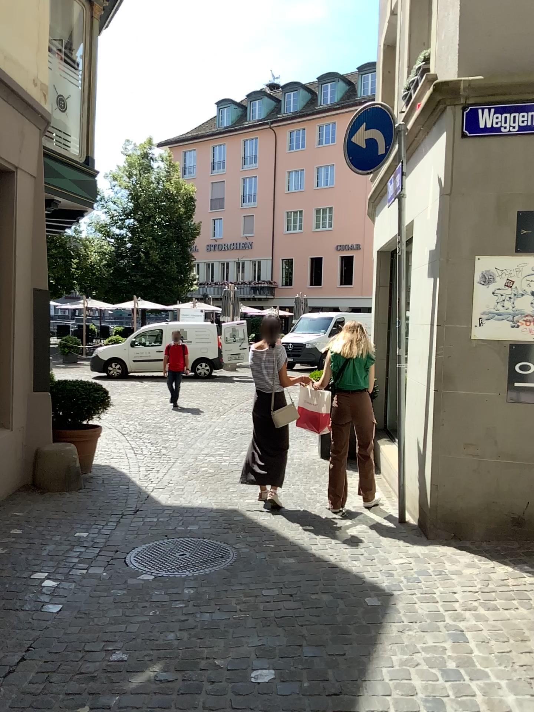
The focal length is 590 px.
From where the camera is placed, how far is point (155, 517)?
4734mm

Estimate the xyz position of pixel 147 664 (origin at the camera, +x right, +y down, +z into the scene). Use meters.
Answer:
(-0.52, 1.34, 2.54)

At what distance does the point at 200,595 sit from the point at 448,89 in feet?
12.1

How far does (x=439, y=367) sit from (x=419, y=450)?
2.12ft

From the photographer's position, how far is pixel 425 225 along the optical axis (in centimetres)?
425

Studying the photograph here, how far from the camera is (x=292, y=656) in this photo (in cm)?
260

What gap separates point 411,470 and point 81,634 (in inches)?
104

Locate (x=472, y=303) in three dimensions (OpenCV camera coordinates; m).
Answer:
(1.42, -0.35, 4.11)

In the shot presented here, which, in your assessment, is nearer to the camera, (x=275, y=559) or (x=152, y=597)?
(x=152, y=597)

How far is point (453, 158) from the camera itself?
406cm

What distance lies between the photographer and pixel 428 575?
3.45 metres

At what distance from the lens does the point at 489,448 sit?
4.11m

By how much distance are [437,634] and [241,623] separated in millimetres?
932

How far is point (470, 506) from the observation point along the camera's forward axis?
4.16 metres

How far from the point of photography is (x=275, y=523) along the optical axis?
182 inches

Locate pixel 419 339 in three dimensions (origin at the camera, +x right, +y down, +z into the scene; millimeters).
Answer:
(1107, -106, 4305)

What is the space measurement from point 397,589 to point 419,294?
6.73 ft

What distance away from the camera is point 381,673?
8.04 ft

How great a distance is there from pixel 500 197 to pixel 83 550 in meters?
3.66
